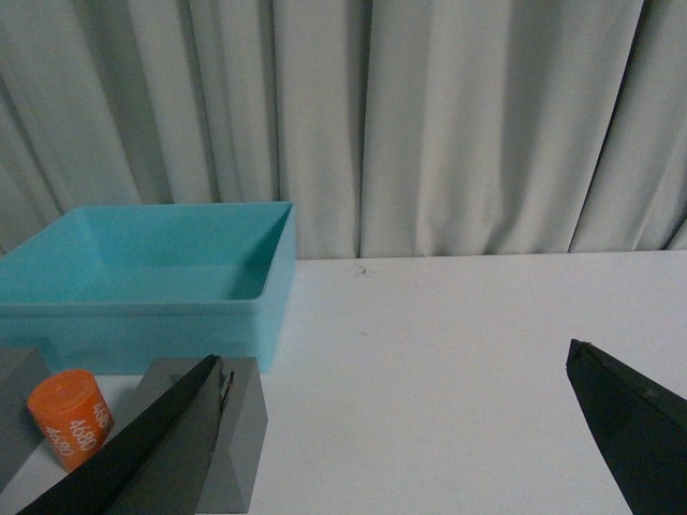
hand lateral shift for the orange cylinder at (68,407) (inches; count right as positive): -9
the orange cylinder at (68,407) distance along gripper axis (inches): 6
